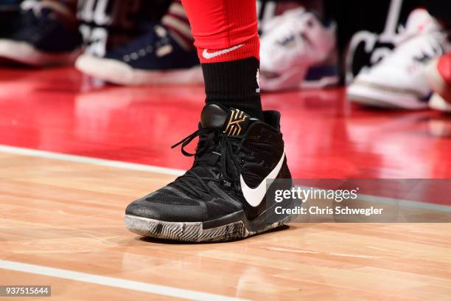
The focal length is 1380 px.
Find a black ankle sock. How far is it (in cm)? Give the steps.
Pixel: (234, 85)
Endpoints: (202, 64), (261, 103)
Span in the image = sqrt((261 - 202)^2 + (103 - 64)^2) = 71 px
Actual span ≈ 10.5 cm
Depth = focal length * actual span / span in the image = 1380 * 10.5 / 71 = 204.1 cm
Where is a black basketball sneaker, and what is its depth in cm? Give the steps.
Pixel: (221, 183)
Endpoints: (147, 236), (281, 134)
Span in the image = sqrt((281 - 147)^2 + (236 - 134)^2) = 168 px
Actual span ≈ 24.7 cm
Depth = focal length * actual span / span in the image = 1380 * 24.7 / 168 = 202.9 cm
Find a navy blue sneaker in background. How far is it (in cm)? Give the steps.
Pixel: (146, 61)
Endpoints: (75, 64), (197, 60)
Span in the image = sqrt((197 - 75)^2 + (64 - 60)^2) = 122 px
Actual span ≈ 33.8 cm
Depth = focal length * actual span / span in the image = 1380 * 33.8 / 122 = 382.3 cm
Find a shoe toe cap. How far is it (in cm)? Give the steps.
Pixel: (167, 208)
Endpoints: (127, 206), (206, 211)
Span in the image = sqrt((206 - 127)^2 + (211 - 206)^2) = 79 px
Actual span ≈ 11.3 cm
Depth = focal length * actual span / span in the image = 1380 * 11.3 / 79 = 197.4 cm
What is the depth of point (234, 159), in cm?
203.2
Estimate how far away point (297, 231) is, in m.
2.057
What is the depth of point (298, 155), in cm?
261.8
